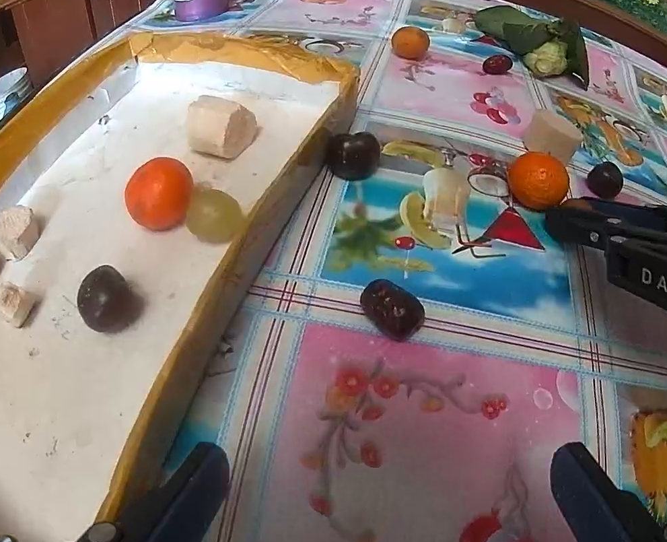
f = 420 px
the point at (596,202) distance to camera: 19.3 centimetres
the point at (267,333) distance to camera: 16.3 centimetres
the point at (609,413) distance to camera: 14.5 centimetres
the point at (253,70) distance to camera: 24.9 centimetres
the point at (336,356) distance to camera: 15.9 centimetres
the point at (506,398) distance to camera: 14.9 centimetres
